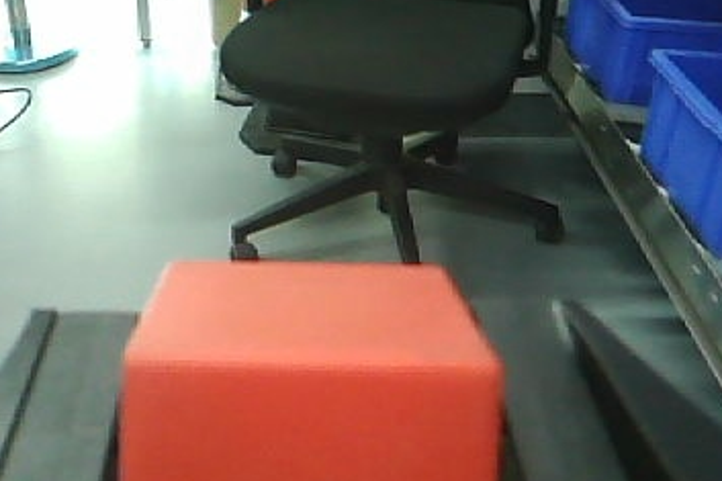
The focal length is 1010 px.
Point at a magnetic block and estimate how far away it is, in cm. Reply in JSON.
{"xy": [313, 406], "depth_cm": 7.6}
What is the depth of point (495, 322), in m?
0.091
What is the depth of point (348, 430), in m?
0.077
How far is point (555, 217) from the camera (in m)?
1.866
